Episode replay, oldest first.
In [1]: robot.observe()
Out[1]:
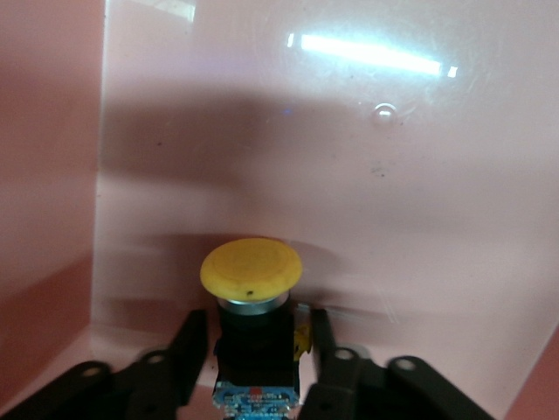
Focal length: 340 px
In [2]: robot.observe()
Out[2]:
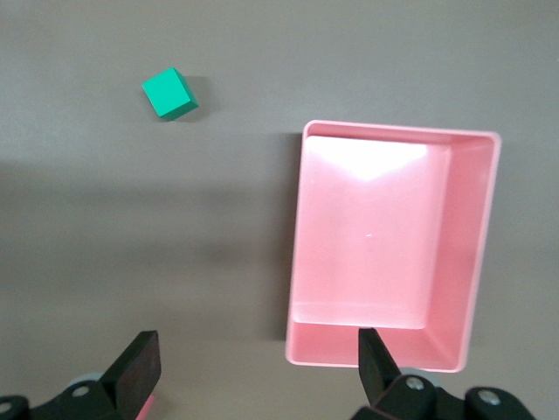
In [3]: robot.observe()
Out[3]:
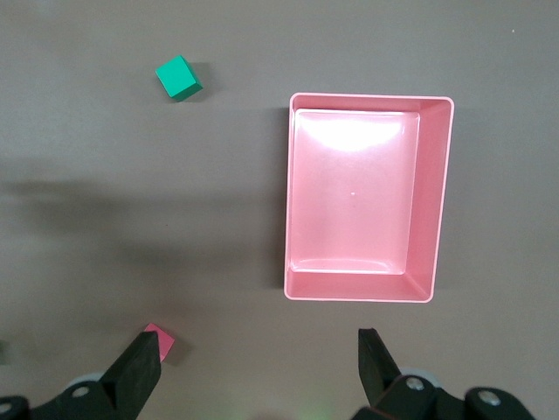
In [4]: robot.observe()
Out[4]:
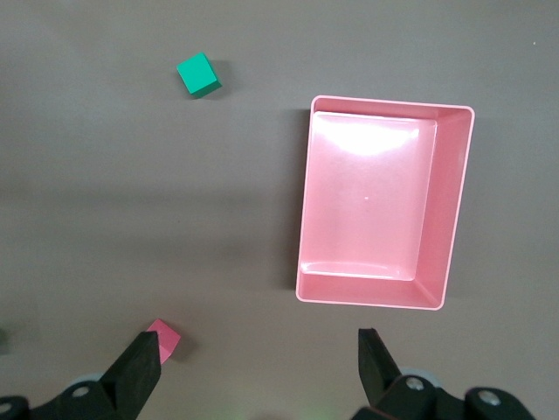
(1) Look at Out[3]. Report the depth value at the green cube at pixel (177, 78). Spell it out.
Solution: fifty-four centimetres
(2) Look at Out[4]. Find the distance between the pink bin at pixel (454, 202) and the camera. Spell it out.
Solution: fifty-two centimetres
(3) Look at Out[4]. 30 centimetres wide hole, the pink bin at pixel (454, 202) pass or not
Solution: yes
